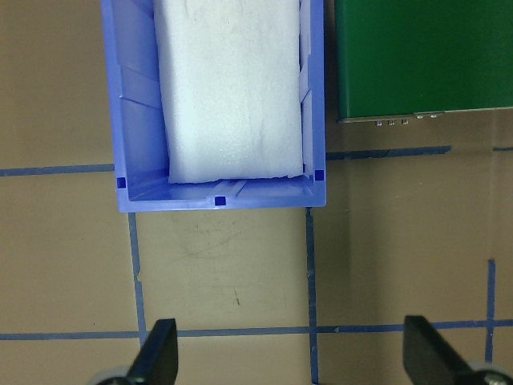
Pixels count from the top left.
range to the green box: 39.4 centimeters
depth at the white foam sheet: 44.0 centimeters
